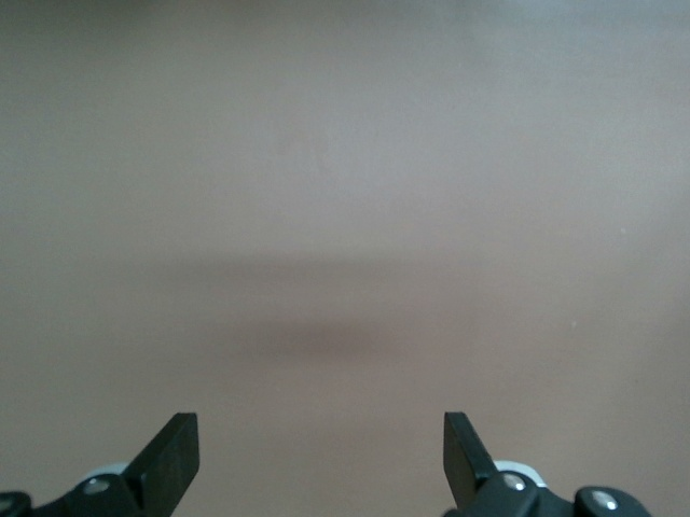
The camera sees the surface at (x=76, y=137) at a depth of 443 millimetres.
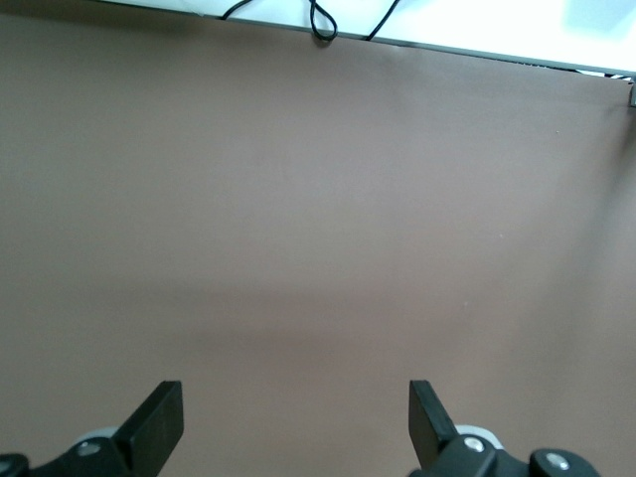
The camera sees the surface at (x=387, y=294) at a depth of 622 millimetres.
